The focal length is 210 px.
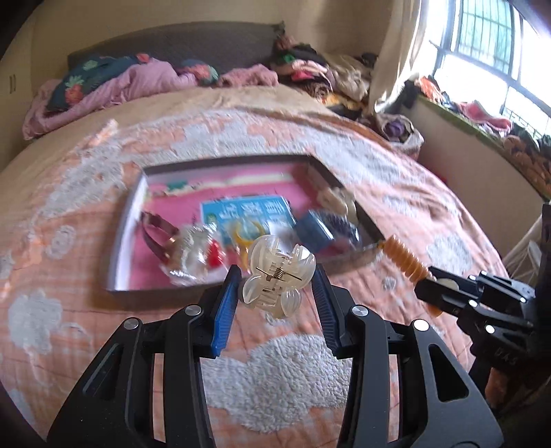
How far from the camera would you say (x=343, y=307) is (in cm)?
8.1

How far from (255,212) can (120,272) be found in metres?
0.188

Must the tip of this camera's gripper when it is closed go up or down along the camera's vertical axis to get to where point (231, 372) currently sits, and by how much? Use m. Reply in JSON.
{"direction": "down", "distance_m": 0.096}

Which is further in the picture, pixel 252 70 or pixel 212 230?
pixel 252 70

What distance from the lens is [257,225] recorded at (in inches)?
10.06

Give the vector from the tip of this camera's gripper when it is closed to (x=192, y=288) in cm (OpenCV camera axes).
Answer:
(-7.0, 2.4, 3.3)

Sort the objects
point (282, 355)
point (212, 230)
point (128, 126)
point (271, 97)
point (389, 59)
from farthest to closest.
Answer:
point (389, 59) > point (271, 97) > point (128, 126) > point (212, 230) > point (282, 355)

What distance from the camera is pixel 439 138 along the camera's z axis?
1218 millimetres

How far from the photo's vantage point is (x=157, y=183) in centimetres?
31.2

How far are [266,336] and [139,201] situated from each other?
0.814 ft

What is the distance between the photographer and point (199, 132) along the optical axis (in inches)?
19.61

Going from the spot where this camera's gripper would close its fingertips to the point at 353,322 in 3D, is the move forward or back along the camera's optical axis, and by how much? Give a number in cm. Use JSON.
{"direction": "back", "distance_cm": 5.9}

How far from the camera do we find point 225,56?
142.3 cm

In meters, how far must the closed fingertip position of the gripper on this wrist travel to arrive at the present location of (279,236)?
0.118

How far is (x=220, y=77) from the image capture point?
1123 mm

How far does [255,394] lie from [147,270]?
0.170 metres

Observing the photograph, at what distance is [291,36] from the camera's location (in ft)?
4.647

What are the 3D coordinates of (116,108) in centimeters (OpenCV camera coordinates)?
(-90.1, -63.3, 83.4)

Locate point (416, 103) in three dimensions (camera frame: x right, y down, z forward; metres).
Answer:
(1.246, -1.023, 1.353)

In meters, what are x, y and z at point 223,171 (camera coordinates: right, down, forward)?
(-0.086, -0.081, 0.344)

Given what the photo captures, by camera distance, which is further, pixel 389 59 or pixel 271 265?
pixel 389 59

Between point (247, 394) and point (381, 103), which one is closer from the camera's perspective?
point (247, 394)

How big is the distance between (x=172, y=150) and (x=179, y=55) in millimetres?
1632

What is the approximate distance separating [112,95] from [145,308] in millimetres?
1420

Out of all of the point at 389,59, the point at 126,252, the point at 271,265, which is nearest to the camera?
the point at 271,265

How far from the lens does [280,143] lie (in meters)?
0.488

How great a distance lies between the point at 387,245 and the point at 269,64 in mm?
2061
